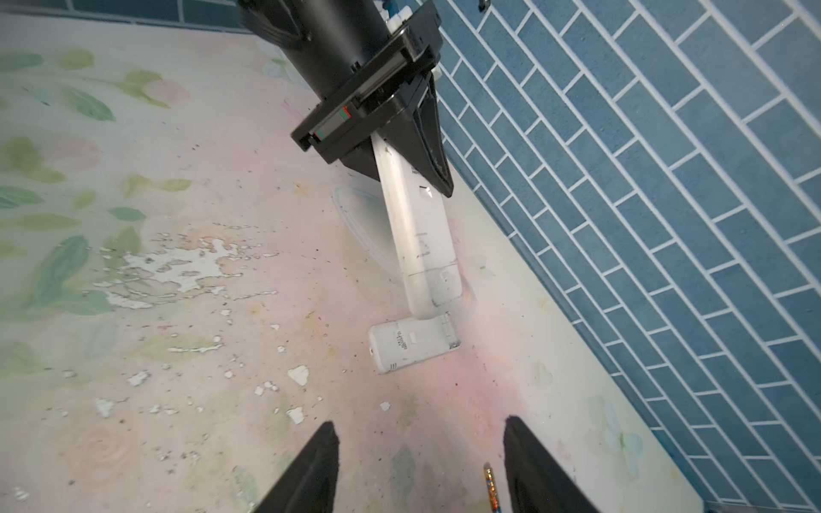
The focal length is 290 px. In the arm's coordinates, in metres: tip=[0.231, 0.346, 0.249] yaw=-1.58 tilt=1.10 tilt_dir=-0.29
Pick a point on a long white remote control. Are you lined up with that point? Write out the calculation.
Long white remote control: pixel (417, 222)
Spot straight below the gripper: (293, 455)
Error right in the picture ≈ 0.021 m
Error up in the picture ≈ 0.118 m
Picture right, in the arm's axes = (cos(yaw), sin(yaw)) = (cos(-1.58), sin(-1.58)) = (-0.009, -1.000)
Picture up, in the arm's axes = (-sin(yaw), cos(yaw)) = (1.000, -0.009)
Move = error right × picture right + error up × picture up = 0.021 × (-0.009, -1.000) + 0.118 × (1.000, -0.009) = (0.118, -0.022) m
Target = tip + move = (0.231, 0.346) + (0.118, -0.022) = (0.349, 0.324) m
Distance to move = √(0.118² + (-0.022)²) = 0.120 m
Lined up (within 0.02 m)? 0.120 ≥ 0.02, so no
